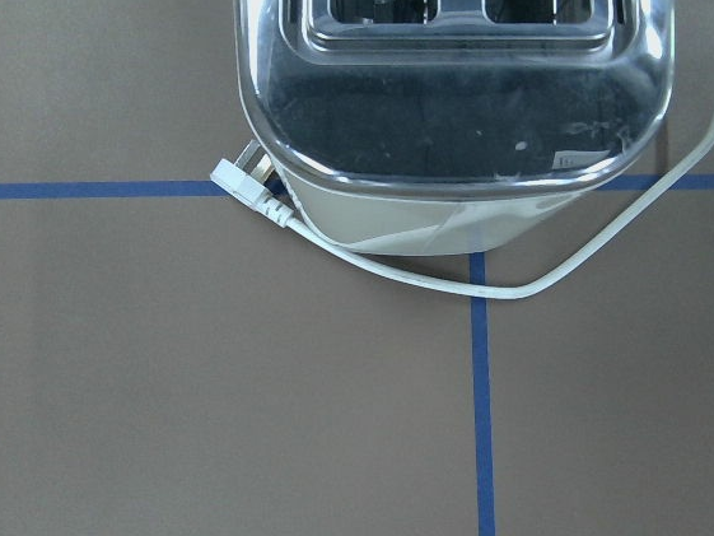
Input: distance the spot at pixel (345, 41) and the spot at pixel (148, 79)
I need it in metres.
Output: Roughly 0.246 m
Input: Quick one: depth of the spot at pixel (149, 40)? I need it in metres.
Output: Roughly 0.406 m
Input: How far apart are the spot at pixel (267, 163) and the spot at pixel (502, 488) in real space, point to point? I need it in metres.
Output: Roughly 0.255 m
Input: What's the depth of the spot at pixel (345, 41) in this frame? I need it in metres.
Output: Roughly 0.204 m
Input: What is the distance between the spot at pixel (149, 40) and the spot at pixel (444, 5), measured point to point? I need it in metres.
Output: Roughly 0.271 m
